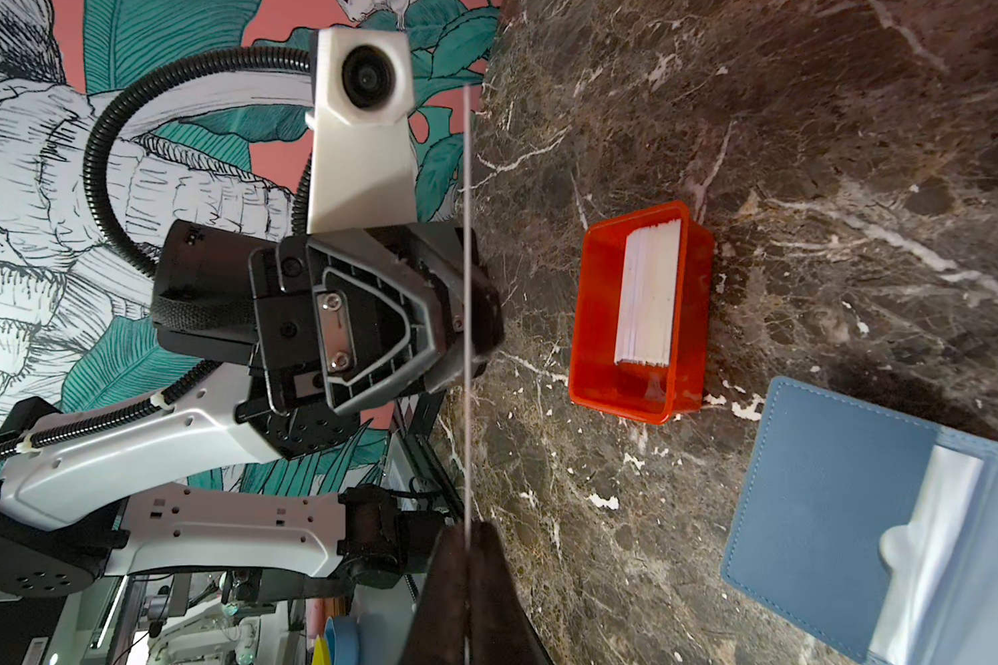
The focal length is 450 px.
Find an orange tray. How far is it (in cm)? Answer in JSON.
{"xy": [644, 393], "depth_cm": 32.4}
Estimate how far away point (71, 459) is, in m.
0.297
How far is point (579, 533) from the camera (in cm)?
36.8
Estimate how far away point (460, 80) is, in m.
0.766
